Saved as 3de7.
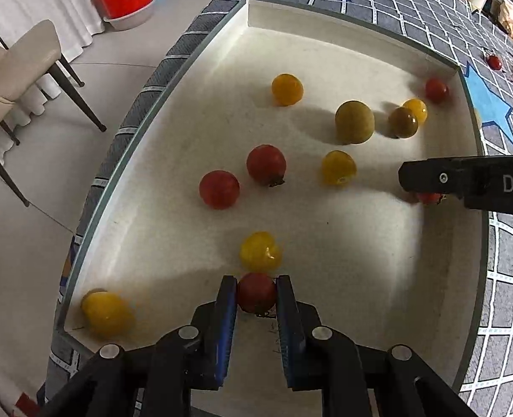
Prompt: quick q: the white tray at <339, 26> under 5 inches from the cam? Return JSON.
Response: {"value": false}

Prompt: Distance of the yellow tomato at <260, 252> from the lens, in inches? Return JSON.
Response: {"value_in": 4.8}

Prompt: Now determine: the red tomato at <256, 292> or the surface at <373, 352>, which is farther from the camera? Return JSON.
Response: {"value": "red tomato at <256, 292>"}

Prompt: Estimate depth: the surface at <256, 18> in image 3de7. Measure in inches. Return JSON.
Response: {"value_in": 7.8}

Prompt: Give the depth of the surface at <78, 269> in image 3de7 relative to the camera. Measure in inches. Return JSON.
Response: {"value_in": 4.1}

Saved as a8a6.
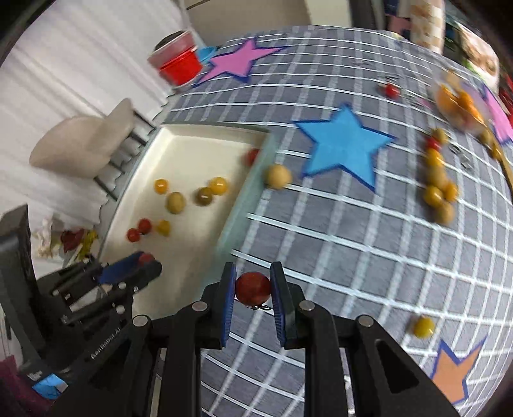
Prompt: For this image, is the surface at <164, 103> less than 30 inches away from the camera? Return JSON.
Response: {"value": false}

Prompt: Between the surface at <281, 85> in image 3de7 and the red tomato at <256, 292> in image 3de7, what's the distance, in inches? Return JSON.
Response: {"value_in": 5.0}

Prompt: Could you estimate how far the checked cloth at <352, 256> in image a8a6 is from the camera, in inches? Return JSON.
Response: {"value_in": 6.5}

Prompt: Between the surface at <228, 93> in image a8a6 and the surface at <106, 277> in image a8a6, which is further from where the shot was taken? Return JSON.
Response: {"value": "surface at <228, 93> in image a8a6"}

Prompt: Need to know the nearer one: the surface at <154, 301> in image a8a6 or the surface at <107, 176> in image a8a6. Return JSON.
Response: {"value": "surface at <154, 301> in image a8a6"}

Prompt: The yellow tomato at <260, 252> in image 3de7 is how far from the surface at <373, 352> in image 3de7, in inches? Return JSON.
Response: {"value_in": 2.7}

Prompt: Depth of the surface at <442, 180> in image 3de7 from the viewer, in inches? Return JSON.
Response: {"value_in": 4.3}

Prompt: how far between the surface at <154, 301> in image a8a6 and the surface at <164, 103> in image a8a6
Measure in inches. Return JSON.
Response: {"value_in": 69.0}

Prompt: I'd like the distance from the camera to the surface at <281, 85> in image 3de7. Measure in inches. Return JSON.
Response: {"value_in": 6.1}

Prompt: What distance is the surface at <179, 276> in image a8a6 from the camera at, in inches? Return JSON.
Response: {"value_in": 8.7}

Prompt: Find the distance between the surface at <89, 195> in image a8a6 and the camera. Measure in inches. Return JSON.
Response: {"value_in": 46.3}

